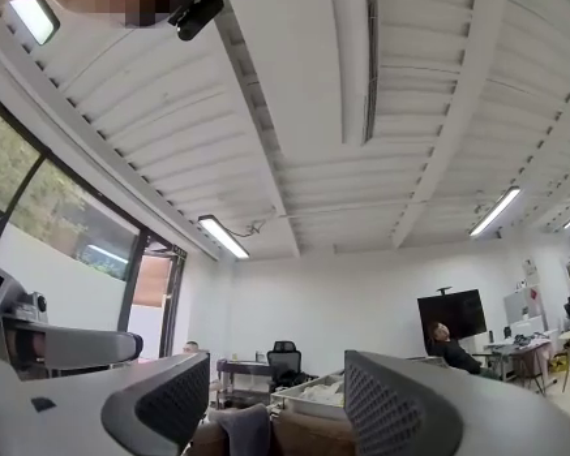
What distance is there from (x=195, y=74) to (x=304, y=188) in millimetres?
1609

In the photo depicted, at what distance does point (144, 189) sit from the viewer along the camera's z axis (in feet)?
6.765

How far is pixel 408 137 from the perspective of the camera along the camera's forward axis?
1706 millimetres

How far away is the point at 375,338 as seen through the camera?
273.8cm

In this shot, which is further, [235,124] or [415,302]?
[415,302]

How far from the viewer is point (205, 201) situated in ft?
8.228

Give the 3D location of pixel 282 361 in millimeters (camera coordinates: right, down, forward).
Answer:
(-27, 1920, 2444)

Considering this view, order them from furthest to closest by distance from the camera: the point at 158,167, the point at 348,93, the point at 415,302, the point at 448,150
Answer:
the point at 415,302
the point at 158,167
the point at 448,150
the point at 348,93

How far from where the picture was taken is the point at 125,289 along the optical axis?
1.986m

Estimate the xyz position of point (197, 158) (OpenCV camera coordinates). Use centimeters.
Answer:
(-90.0, -74.2, 190.9)

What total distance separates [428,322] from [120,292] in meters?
4.159

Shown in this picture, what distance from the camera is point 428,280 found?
3.013 meters

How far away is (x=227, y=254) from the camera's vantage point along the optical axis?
3808mm

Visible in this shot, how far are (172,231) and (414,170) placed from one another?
10.754ft

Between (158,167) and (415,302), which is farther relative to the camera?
(415,302)

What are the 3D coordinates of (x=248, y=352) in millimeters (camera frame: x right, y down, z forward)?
(-629, 2149, 2958)

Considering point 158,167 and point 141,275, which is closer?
point 158,167

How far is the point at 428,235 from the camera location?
323.5 centimetres

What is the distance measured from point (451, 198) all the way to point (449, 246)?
1405 mm

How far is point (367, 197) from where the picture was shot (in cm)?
252.1

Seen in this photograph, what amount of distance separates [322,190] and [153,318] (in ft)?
9.857

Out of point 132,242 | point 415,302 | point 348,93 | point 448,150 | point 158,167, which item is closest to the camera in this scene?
point 348,93

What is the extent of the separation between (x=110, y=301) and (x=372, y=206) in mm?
3590
